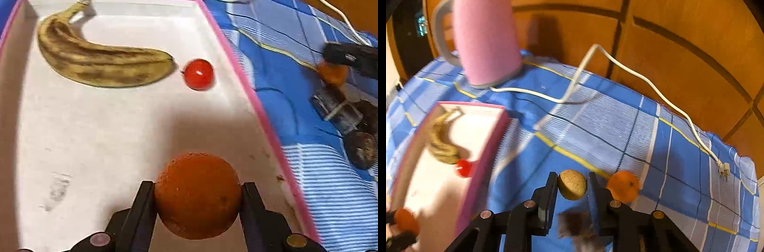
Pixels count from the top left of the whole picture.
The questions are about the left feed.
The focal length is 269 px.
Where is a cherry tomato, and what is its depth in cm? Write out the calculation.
Position in the image: (199, 75)
Edges: (195, 59), (201, 91)
Size in the image = sqrt((201 - 195)^2 + (91 - 59)^2) = 33 px
Actual size ≈ 2.6 cm
Distance = focal length * actual size / size in the image = 269 * 2.6 / 33 = 21.2 cm
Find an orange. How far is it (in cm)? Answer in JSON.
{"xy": [197, 196], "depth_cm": 10.0}
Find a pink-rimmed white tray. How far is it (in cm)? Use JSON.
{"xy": [120, 2], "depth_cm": 24.4}
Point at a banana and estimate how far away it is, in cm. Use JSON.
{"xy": [98, 58], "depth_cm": 17.7}
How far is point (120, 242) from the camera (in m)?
0.076
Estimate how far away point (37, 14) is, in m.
0.215
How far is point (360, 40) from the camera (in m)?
0.456
